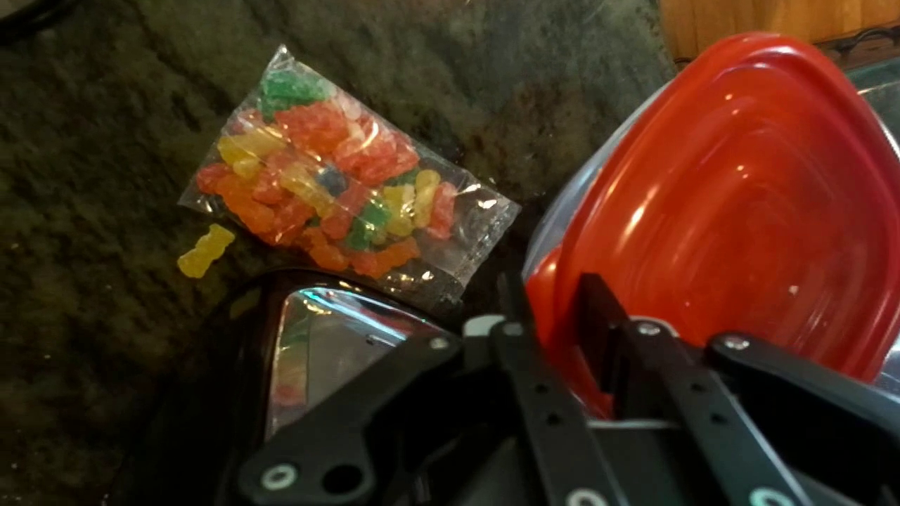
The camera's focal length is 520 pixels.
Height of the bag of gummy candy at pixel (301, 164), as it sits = 2.0 centimeters.
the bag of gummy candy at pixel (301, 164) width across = 7.5 centimeters.
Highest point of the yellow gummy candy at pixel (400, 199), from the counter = 1.6 centimeters.
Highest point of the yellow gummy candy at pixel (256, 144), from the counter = 2.0 centimeters.
